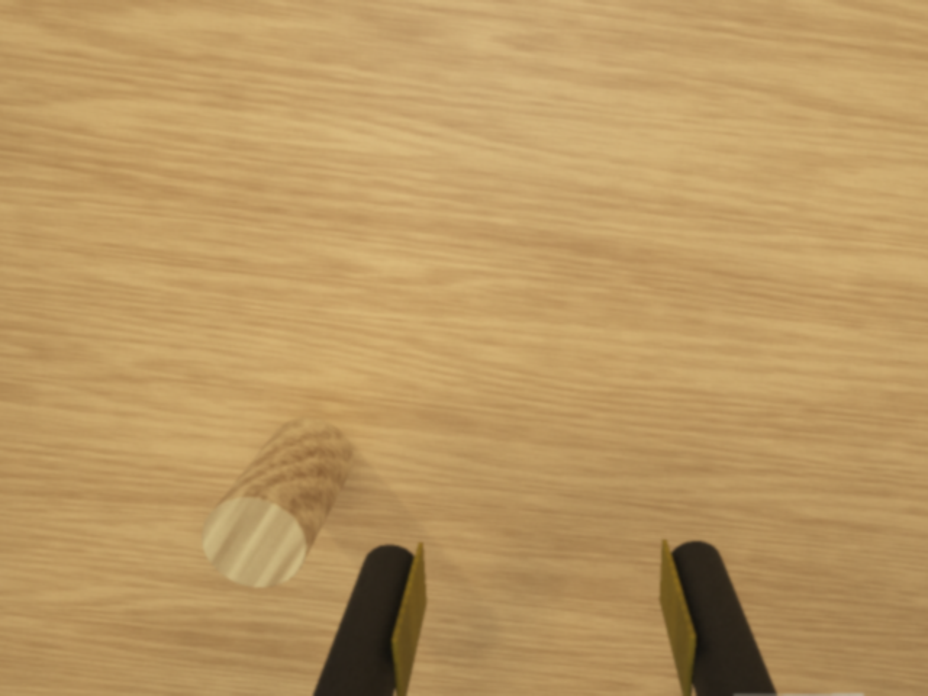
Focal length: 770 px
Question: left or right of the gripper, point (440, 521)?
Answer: left

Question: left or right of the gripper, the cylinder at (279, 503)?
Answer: left

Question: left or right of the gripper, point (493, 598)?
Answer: left

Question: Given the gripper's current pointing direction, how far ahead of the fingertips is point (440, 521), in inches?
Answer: 4

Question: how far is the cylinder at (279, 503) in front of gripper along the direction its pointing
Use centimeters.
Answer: 4

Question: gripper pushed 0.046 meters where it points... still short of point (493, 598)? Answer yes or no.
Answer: Yes.

